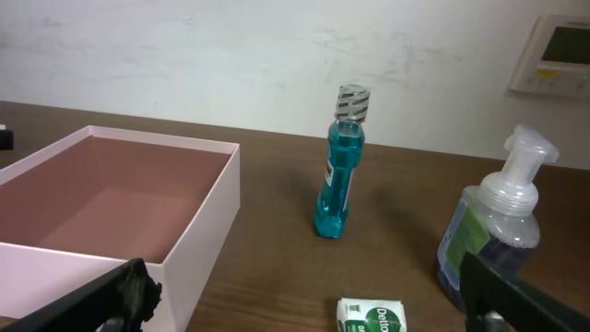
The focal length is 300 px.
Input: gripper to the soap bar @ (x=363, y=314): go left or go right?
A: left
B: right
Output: B
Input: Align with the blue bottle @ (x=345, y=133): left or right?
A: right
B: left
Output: A
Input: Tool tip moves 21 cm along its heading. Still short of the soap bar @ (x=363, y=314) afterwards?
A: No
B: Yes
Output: A
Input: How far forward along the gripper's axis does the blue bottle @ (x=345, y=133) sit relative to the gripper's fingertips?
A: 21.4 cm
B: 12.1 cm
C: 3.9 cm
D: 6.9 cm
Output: A
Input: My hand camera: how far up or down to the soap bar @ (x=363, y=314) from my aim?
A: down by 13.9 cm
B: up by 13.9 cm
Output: A
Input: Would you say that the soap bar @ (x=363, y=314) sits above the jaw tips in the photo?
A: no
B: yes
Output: A
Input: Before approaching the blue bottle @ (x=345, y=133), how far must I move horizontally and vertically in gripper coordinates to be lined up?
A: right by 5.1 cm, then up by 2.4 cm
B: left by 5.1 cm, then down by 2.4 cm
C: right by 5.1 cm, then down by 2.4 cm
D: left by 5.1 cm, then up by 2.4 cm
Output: C
